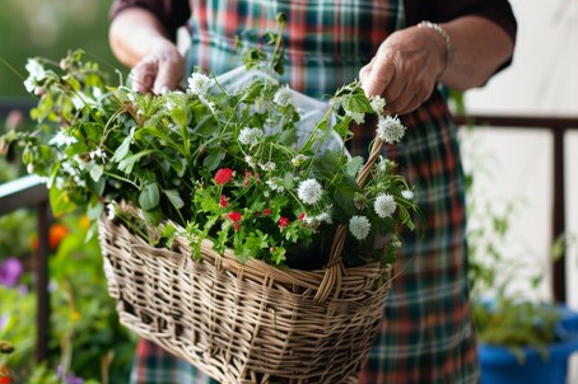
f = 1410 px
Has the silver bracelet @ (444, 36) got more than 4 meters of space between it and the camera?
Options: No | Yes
No
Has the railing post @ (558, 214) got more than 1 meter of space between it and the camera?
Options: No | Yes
Yes
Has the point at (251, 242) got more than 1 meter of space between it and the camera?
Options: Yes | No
Yes
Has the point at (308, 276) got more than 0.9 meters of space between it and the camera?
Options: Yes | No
Yes
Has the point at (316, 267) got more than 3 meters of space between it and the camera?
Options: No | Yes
No
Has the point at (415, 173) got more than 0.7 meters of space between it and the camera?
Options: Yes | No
Yes
